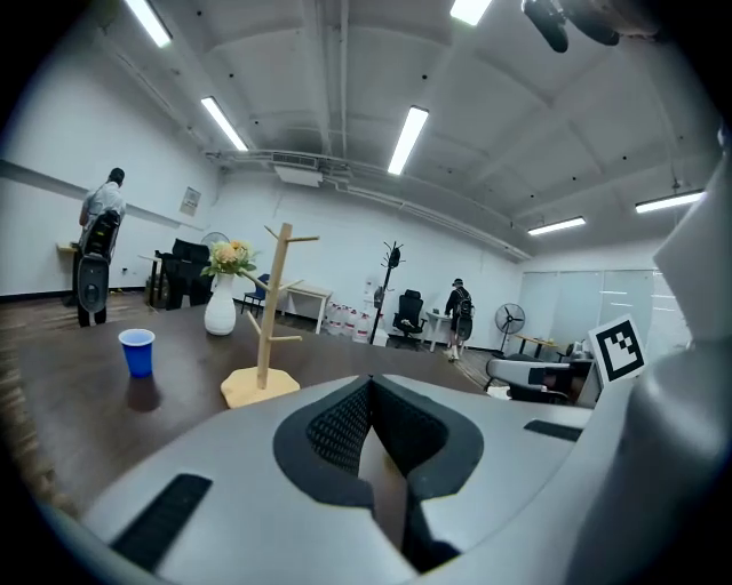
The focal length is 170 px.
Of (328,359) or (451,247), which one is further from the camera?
(451,247)

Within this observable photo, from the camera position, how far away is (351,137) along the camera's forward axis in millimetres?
2426

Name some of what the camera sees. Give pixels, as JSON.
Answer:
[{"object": "blue cup", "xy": [137, 353]}]

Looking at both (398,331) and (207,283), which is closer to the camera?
(207,283)

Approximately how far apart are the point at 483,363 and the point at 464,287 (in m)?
1.73

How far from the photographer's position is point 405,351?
76.1 centimetres

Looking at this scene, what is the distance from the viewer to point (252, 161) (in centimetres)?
285.2

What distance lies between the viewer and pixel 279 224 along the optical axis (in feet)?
10.68

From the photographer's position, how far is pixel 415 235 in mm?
3580

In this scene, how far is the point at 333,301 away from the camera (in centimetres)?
340.7

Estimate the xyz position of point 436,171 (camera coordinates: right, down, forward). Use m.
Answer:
(1.412, -2.434, 2.996)

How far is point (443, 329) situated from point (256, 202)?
4939mm

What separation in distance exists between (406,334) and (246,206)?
14.260 ft

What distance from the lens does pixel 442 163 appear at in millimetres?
2730

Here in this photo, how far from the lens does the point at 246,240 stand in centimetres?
315.4

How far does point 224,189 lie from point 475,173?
17.948ft

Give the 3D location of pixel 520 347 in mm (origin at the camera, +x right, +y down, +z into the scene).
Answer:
(3100, 1165, 2715)

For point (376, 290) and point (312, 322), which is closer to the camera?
point (376, 290)
